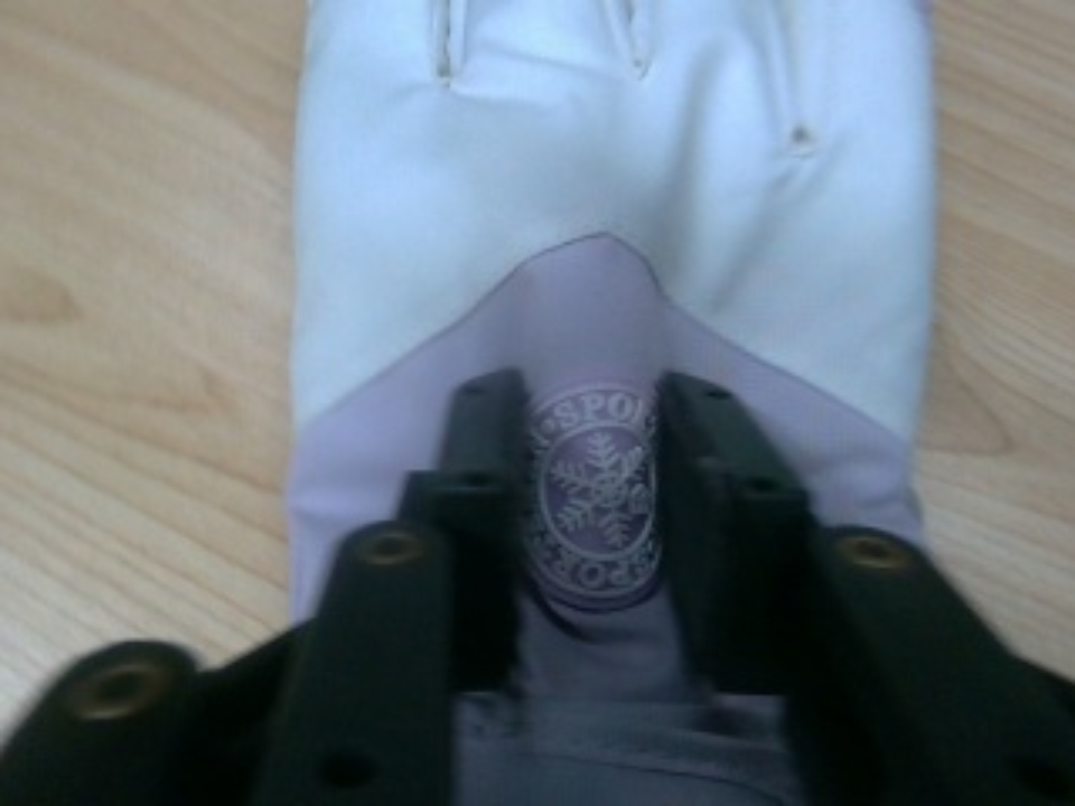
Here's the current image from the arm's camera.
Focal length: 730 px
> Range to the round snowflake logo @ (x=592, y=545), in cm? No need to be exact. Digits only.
9
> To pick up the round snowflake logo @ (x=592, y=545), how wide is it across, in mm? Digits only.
16
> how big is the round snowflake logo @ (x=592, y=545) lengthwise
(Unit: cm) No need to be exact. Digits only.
3
